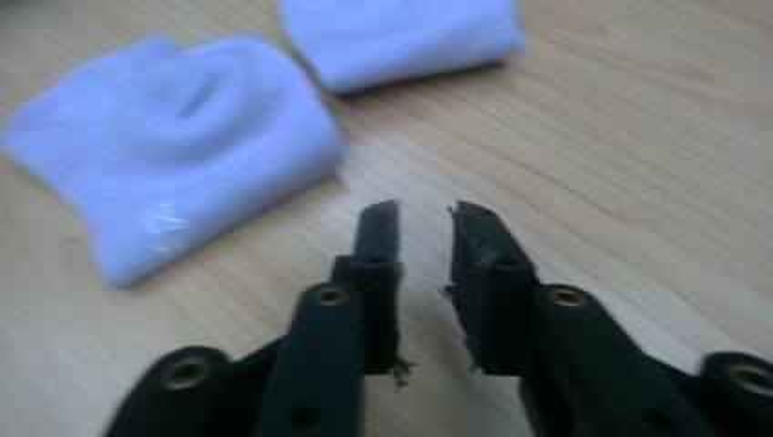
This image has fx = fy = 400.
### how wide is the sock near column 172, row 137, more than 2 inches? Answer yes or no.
Yes

